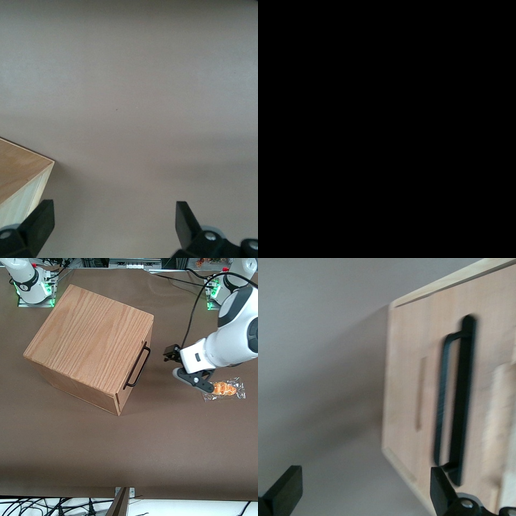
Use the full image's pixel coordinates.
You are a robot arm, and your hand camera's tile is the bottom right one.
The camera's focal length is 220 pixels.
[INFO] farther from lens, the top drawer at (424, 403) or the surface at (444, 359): the top drawer at (424, 403)
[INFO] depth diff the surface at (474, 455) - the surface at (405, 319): -5.7 inches
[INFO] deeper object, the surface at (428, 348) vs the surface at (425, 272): the surface at (425, 272)
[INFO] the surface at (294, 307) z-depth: 15.5 inches
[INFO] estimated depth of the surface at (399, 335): 15.8 inches
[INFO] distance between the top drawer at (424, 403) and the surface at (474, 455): 4.5 inches
